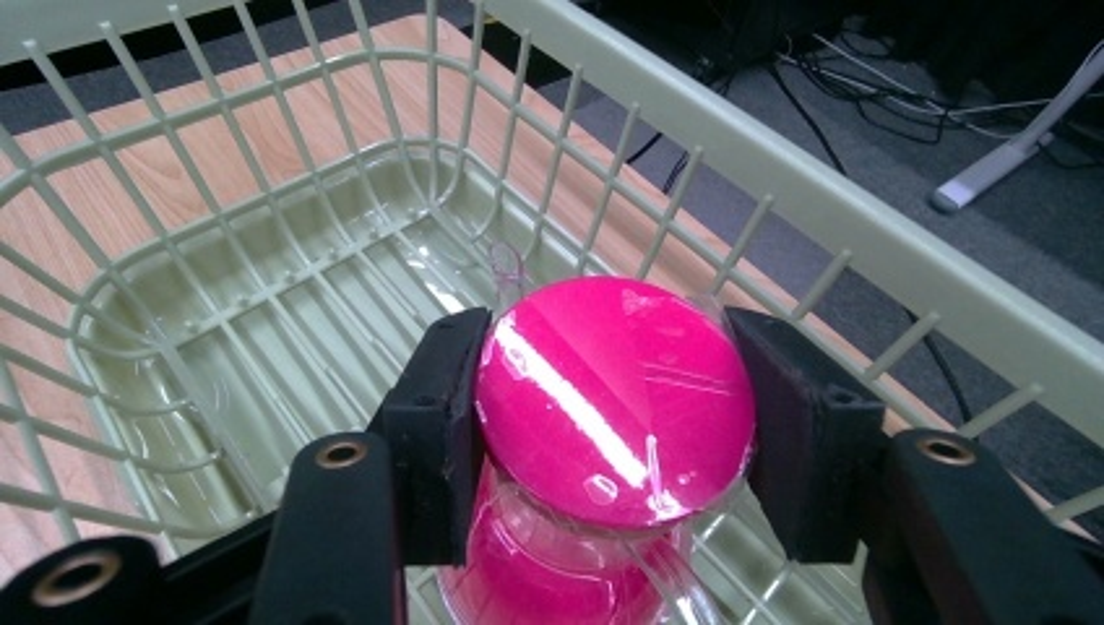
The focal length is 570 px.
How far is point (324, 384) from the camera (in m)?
0.251
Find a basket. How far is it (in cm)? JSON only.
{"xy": [259, 217], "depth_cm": 26.8}
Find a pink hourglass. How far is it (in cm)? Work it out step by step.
Location: (615, 404)
Opposite edges: (487, 439), (727, 484)
Size in pixels = √((727 − 487)² + (484 − 439)²) = 244 px
Real size ≈ 3.4 cm
Depth = focal length × real size ÷ size in pixels = 570 × 3.4 ÷ 244 = 7.9 cm
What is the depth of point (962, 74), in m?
1.585
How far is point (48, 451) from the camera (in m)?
0.250
